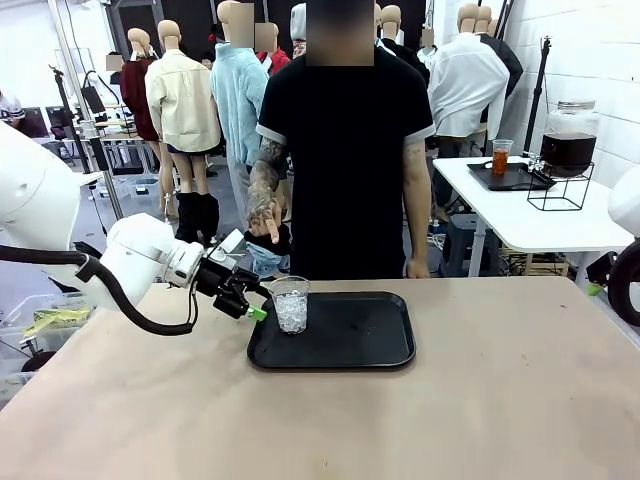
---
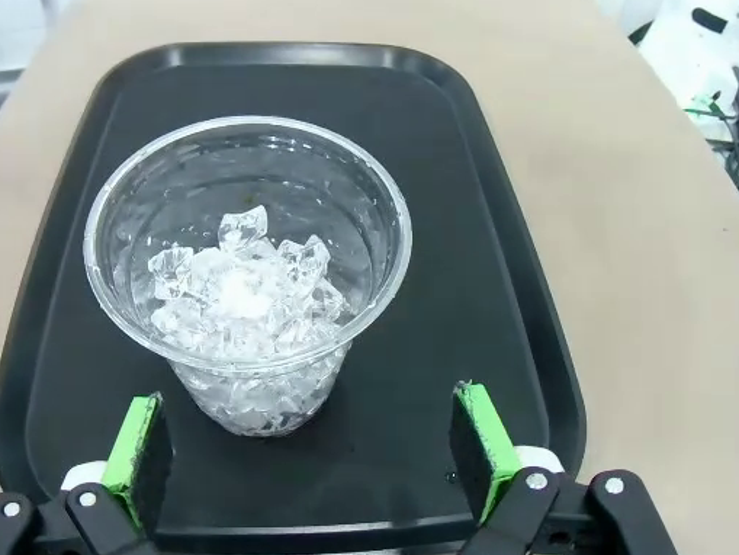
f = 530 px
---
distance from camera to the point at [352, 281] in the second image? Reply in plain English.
The estimated depth of the point at [352, 281] in the second image from the camera is 158 mm.
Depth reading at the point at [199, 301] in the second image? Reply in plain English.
The camera is separated from the point at [199, 301] in the second image by 155 mm.
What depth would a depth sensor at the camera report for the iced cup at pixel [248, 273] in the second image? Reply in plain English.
The iced cup at pixel [248, 273] in the second image appears at a camera distance of 162 mm.
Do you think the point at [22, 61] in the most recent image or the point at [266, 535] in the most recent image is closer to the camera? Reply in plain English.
Measured from the camera, the closer of the point at [22, 61] in the most recent image and the point at [266, 535] in the most recent image is the point at [266, 535] in the most recent image.
